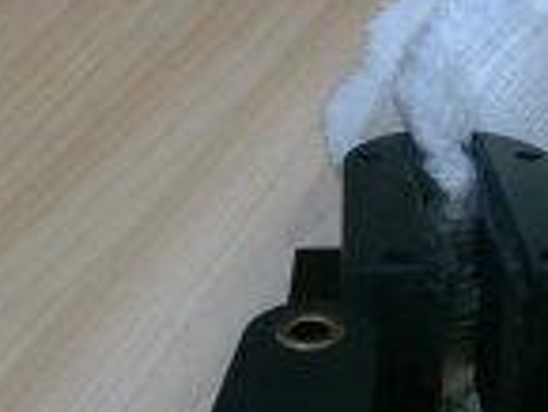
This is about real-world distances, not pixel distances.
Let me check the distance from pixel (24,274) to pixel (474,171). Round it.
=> That's roughly 16 centimetres.
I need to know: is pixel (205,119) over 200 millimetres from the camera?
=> Yes
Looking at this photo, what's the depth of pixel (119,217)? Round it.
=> I'd estimate 24 centimetres.
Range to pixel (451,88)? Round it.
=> Close to 10 centimetres.
